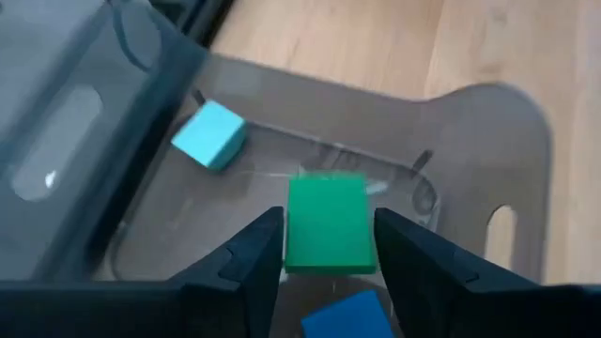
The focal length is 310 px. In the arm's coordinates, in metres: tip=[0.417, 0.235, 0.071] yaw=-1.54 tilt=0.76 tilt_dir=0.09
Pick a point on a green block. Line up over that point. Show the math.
Green block: pixel (329, 235)
Going straight down, the gripper lands at: (331, 224)
Gap right in the picture ≈ -0.001 m
Gap up in the picture ≈ -0.005 m
Picture right, in the arm's axes = (cos(yaw), sin(yaw)) = (cos(-1.54), sin(-1.54)) = (0.031, -1.000)
Picture up, in the arm's axes = (-sin(yaw), cos(yaw)) = (1.000, 0.031)
Move = gap right × picture right + gap up × picture up = -0.001 × (0.031, -1.000) + (-0.005) × (1.000, 0.031) = (-0.005, 0.001) m
Goal = tip + move = (0.417, 0.235) + (-0.005, 0.001) = (0.412, 0.236) m
Length of the move = √((-0.005)² + 0.001²) = 0.005 m
Lined up before moving (within 0.02 m)? 0.005 < 0.02, so yes
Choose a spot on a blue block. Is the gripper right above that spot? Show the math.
Blue block: pixel (209, 139)
Going straight down, the gripper lands at: (331, 224)
Gap right in the picture ≈ -0.069 m
Gap up in the picture ≈ 0.064 m
Picture right, in the arm's axes = (cos(yaw), sin(yaw)) = (cos(-1.54), sin(-1.54)) = (0.031, -1.000)
Picture up, in the arm's axes = (-sin(yaw), cos(yaw)) = (1.000, 0.031)
Move = gap right × picture right + gap up × picture up = -0.069 × (0.031, -1.000) + 0.064 × (1.000, 0.031) = (0.062, 0.071) m
Goal = tip + move = (0.417, 0.235) + (0.062, 0.071) = (0.479, 0.306) m
Length of the move = √(0.062² + 0.071²) = 0.094 m
Lined up (within 0.02 m)? 0.094 ≥ 0.02, so no
